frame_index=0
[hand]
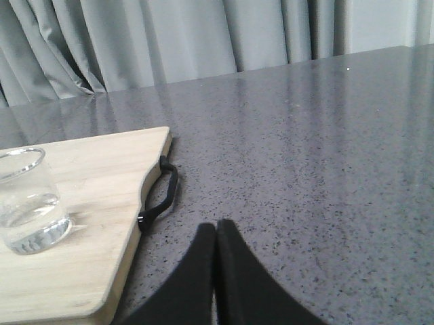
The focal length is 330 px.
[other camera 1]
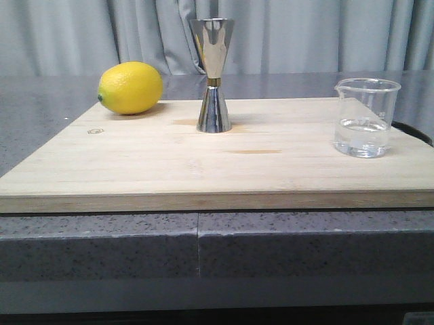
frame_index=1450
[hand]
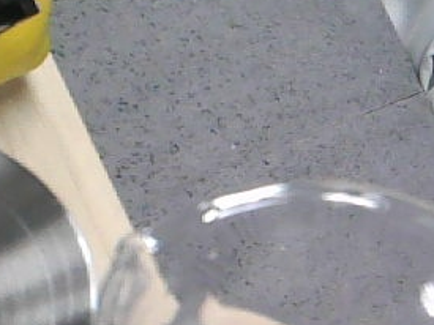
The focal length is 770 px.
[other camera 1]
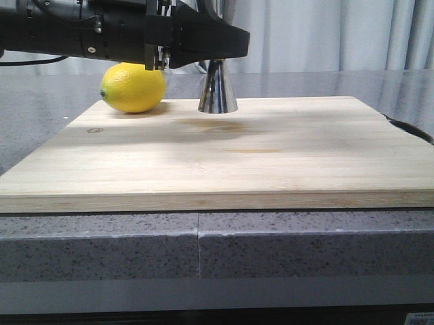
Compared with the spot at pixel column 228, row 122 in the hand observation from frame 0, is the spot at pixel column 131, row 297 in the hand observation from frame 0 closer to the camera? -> Yes
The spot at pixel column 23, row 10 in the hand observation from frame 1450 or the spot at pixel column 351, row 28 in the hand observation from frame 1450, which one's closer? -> The spot at pixel column 23, row 10 in the hand observation from frame 1450
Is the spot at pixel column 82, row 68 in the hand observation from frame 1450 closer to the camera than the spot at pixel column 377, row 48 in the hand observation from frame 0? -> Yes
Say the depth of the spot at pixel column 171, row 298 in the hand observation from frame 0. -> 7.0 cm
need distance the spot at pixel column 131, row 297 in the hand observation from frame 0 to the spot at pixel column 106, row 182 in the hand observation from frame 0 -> 13.2 cm
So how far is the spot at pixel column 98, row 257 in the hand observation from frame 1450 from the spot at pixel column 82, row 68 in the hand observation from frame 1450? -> 9.8 cm
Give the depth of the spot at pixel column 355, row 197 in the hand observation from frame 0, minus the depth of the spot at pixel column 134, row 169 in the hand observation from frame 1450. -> -9.9 cm
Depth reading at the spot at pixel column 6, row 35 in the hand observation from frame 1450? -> 25.3 cm
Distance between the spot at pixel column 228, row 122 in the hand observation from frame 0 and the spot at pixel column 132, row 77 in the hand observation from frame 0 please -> 38.1 cm
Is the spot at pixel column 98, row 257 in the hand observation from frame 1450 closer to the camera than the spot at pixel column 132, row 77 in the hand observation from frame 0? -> Yes
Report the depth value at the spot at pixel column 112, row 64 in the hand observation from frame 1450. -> 37.8 cm
